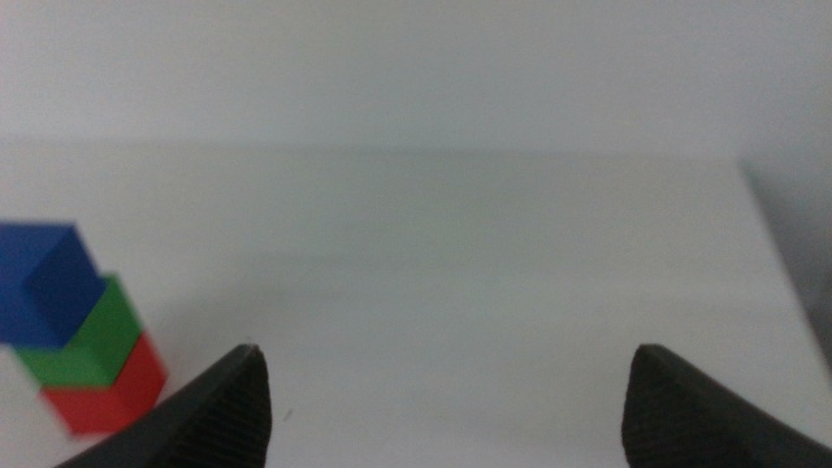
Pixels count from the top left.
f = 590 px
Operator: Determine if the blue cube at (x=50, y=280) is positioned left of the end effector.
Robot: yes
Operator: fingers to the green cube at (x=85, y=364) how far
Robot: 0.306 metres
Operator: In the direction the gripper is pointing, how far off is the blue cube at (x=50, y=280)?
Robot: 0.185 metres
